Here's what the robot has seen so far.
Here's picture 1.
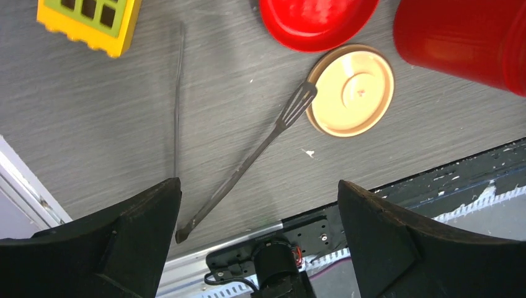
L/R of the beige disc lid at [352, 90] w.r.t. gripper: Right
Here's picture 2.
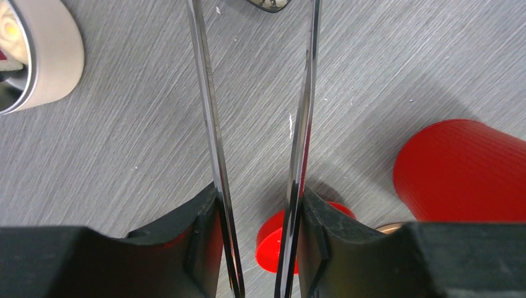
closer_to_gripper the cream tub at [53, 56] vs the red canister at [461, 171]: The red canister
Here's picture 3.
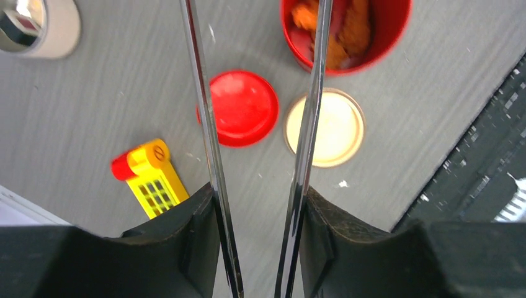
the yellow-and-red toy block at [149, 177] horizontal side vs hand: Left
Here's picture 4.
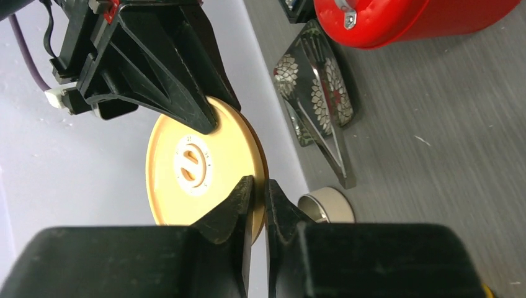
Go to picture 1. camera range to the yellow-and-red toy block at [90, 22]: 22 cm
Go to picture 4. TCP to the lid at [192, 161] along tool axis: 3 cm
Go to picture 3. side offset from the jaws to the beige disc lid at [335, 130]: Right 11 cm
